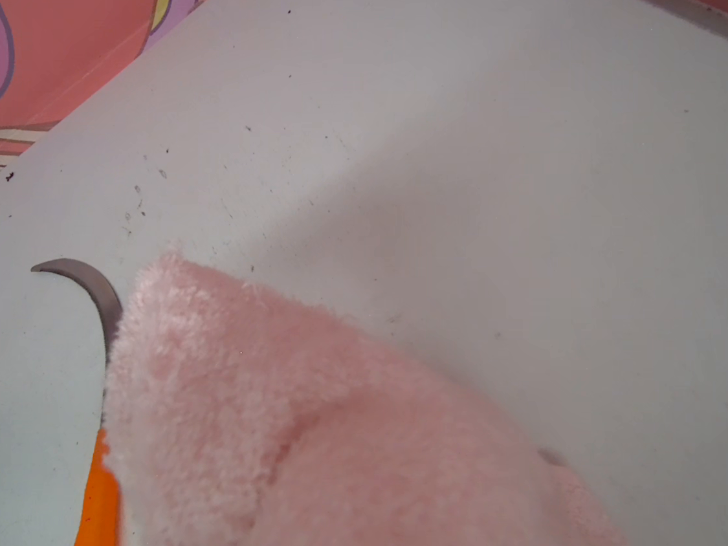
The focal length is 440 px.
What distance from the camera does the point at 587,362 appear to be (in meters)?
0.20

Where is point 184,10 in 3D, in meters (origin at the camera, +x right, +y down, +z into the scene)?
(-0.184, -0.247, 0.436)

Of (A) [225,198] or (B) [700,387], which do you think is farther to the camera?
(A) [225,198]

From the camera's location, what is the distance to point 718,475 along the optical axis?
0.571 feet

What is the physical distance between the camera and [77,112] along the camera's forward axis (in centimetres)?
39.7

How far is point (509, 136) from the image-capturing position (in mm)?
263

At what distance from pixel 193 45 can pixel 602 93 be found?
1.059 ft

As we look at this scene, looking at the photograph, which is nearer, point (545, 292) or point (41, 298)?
point (545, 292)

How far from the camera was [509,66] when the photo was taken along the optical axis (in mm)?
286

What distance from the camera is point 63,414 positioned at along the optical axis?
0.24 m

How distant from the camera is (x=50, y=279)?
0.30m

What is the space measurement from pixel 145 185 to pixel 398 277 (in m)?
0.22

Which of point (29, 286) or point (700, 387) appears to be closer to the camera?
point (700, 387)

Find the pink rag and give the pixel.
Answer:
(354, 497)

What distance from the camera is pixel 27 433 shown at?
0.24 metres

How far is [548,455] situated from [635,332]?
2.36 inches

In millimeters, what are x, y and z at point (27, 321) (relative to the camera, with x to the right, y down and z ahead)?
(-259, 34, 290)
